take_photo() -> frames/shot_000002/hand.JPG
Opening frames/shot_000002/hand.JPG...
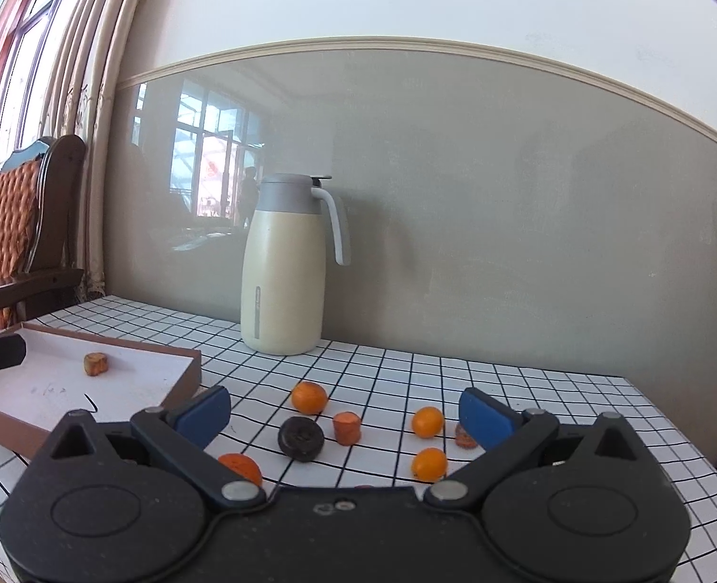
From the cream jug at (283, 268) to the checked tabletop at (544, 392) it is 43.7 centimeters.
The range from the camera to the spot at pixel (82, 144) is 62.4 centimeters.
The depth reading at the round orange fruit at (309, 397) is 36.8 centimeters.
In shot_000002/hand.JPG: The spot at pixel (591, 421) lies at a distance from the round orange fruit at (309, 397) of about 38.2 centimeters.
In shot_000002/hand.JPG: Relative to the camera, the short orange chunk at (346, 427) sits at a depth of 32.7 centimeters.
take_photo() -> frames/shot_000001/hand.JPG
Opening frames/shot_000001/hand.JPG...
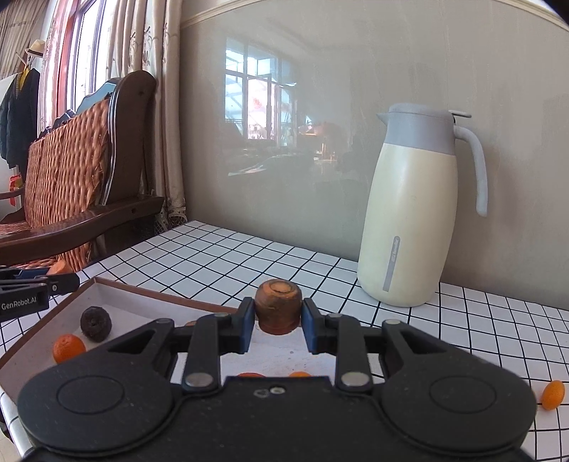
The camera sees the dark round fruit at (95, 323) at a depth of 24.8 centimeters.
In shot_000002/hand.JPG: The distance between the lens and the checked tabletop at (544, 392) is 47.5 centimeters.
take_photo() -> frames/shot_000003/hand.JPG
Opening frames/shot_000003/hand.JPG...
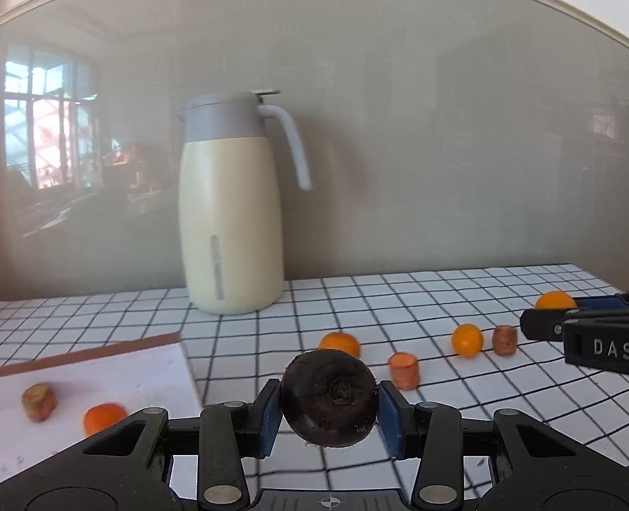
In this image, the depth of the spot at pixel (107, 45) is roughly 45.2 centimeters.
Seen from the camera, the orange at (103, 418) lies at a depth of 21.9 centimeters.
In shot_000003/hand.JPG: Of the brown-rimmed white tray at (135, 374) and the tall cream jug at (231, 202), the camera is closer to the brown-rimmed white tray.
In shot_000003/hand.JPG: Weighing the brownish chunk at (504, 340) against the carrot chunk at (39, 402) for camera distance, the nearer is the carrot chunk.
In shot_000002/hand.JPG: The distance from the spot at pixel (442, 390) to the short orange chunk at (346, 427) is 19.0 centimeters.
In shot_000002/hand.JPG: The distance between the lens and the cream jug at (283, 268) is 50.0 centimeters.
